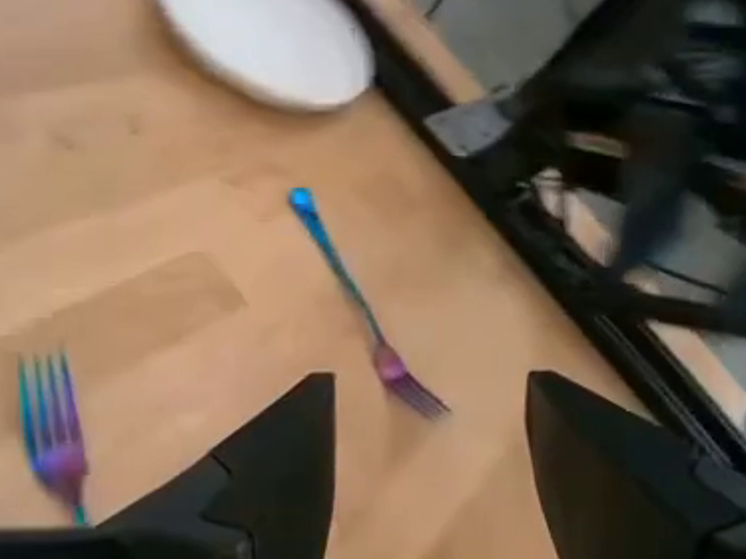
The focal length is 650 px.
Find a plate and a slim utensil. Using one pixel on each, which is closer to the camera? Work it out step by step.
Plate: pixel (266, 28), depth ≈ 57.7 cm
Slim utensil: pixel (48, 410), depth ≈ 31.3 cm
Depths: 31.3 < 57.7
Closer: slim utensil
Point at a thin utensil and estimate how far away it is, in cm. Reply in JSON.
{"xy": [395, 374], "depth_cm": 45.0}
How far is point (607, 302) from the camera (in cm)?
58.6
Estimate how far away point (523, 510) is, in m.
0.45
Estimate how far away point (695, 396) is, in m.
0.60
